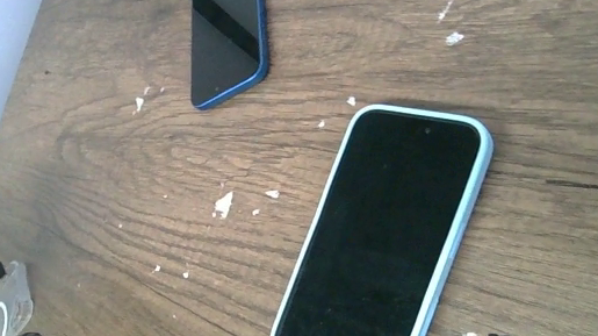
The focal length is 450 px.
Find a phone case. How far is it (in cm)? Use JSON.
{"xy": [480, 166], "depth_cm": 20.3}
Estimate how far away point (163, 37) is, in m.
0.425
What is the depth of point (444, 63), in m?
0.239
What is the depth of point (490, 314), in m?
0.196
